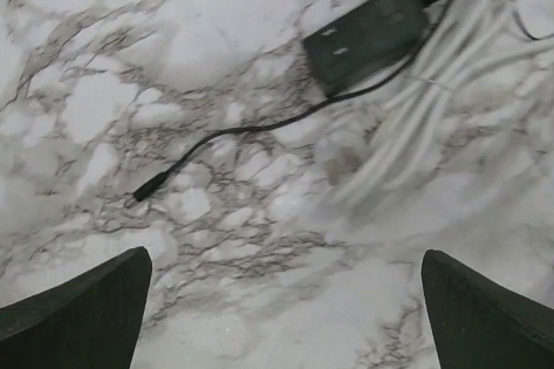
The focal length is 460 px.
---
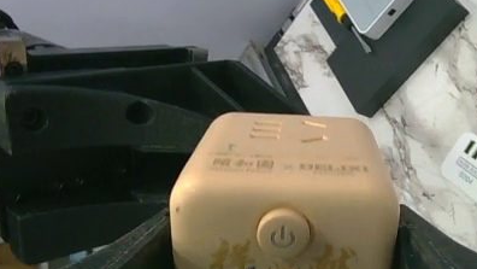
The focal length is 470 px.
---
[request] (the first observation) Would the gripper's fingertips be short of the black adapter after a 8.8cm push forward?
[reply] yep
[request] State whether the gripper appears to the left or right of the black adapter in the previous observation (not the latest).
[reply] left
